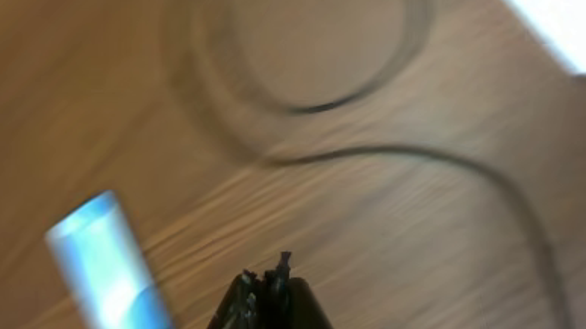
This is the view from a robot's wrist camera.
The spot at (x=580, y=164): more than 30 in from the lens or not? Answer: No
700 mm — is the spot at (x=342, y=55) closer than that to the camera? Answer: Yes
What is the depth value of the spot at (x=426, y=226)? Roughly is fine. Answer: 37 cm
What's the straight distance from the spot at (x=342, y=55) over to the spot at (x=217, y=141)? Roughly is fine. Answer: 13 cm
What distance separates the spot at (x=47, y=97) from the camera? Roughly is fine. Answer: 50 cm
